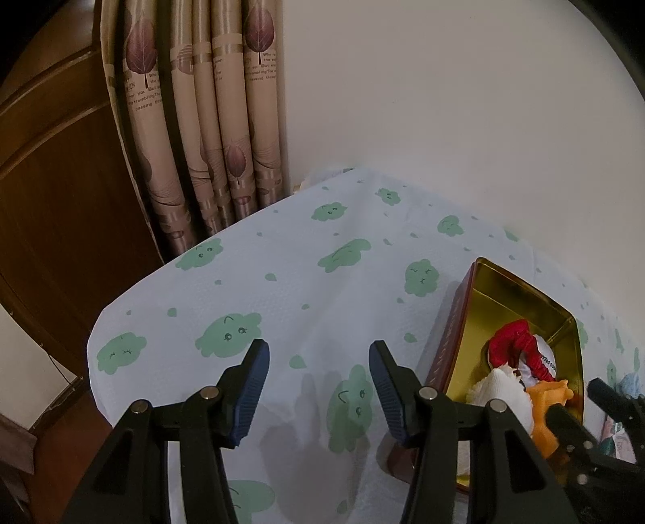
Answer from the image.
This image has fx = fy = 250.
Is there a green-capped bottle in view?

nope

If you stretched a string from the spot at pixel (381, 297) straight to the spot at pixel (332, 342), how long would it be? (Unit: millimetres) A rough figure will do. Reply in plain English.

The spot at pixel (381, 297) and the spot at pixel (332, 342) are 80mm apart.

Point to the gold tin box.

(520, 290)

Can the camera see the white cloth right now?

yep

Estimate the distance between the camera and the table at (306, 282). (Unit: millimetres) A rough figure will do. Reply in plain English.

Looking through the camera, the table at (306, 282) is about 266mm away.

